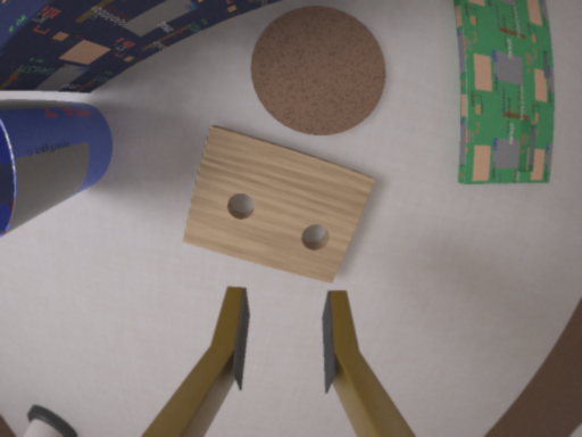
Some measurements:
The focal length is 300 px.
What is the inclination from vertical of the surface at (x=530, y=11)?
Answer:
90 degrees.
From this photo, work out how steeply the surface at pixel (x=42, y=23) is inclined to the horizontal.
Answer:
90 degrees.
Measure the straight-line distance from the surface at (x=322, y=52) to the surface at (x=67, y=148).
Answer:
6.3 inches.
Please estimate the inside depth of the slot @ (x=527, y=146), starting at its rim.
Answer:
0.3 inches.
